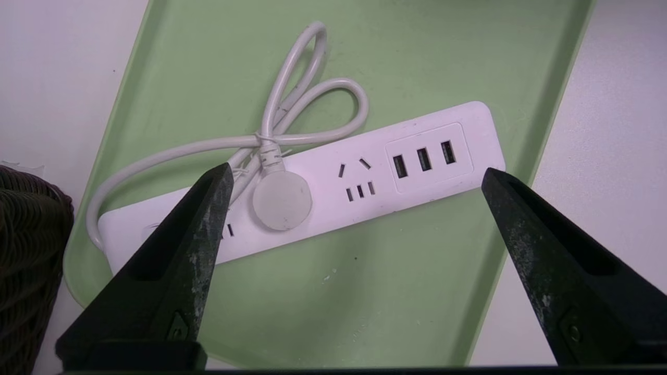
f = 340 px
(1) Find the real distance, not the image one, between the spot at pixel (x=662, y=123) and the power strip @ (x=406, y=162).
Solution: 178 millimetres
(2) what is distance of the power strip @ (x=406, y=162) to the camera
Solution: 191 millimetres
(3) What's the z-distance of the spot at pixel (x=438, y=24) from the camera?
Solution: 222 millimetres
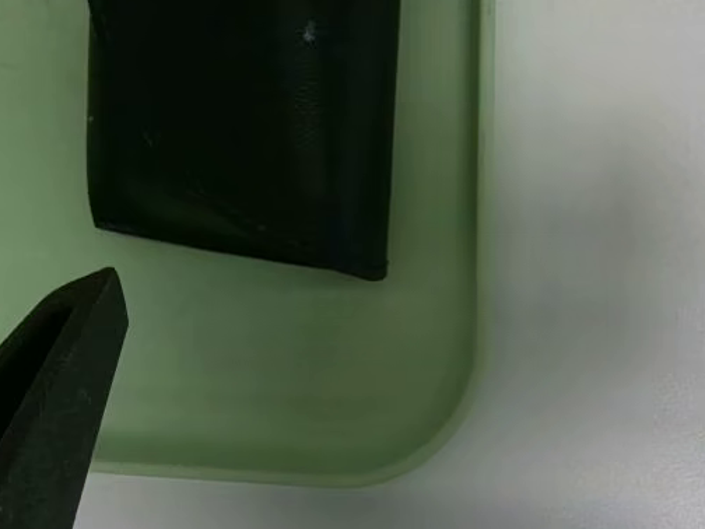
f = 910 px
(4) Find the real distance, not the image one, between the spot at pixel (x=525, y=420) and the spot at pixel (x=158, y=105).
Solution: 105 millimetres
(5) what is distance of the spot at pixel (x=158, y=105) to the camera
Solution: 188 millimetres
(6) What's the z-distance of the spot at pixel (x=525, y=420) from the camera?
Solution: 206 millimetres
